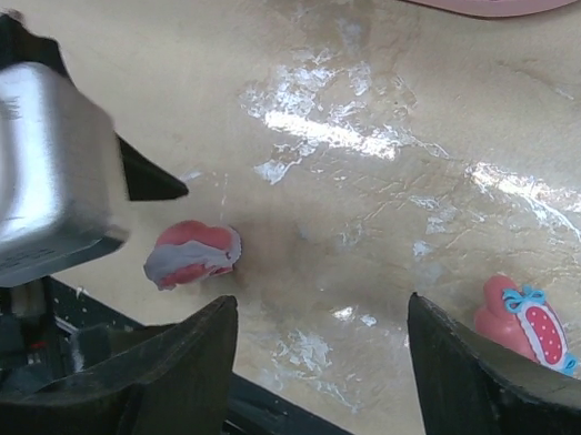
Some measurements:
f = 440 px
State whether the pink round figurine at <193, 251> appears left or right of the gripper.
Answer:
left
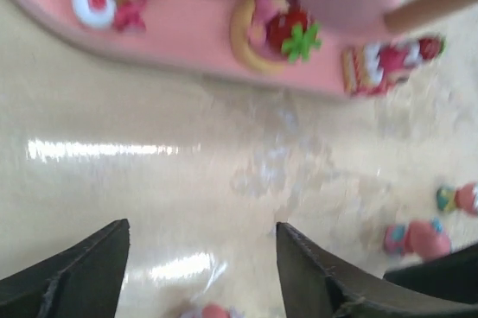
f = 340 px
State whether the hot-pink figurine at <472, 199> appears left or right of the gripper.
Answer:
right
